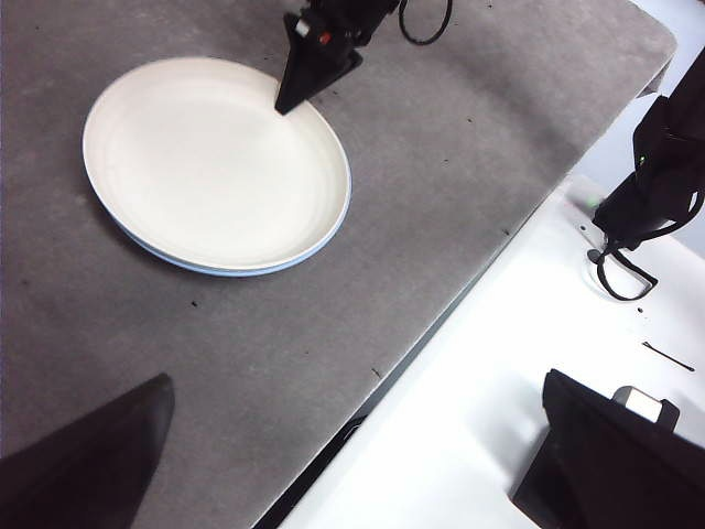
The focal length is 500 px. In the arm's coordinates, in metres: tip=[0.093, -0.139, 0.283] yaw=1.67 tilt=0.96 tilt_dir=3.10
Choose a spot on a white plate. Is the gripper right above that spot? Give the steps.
White plate: pixel (226, 186)
Going straight down, the gripper lands at: (285, 524)
Offset right in the image ≈ -0.076 m
Offset up in the image ≈ 0.263 m
Image right, in the arm's axes = (cos(yaw), sin(yaw)) = (cos(1.67), sin(1.67)) = (-0.099, 0.995)
Image up, in the arm's axes = (-sin(yaw), cos(yaw)) = (-0.995, -0.099)
Move = offset right × image right + offset up × image up = -0.076 × (-0.099, 0.995) + 0.263 × (-0.995, -0.099) = (-0.254, -0.102) m
Goal = tip + move = (0.093, -0.139) + (-0.254, -0.102) = (-0.161, -0.241) m
Distance to move = √((-0.254)² + (-0.102)²) = 0.274 m
Lined up (within 0.02 m)? 0.274 ≥ 0.02, so no
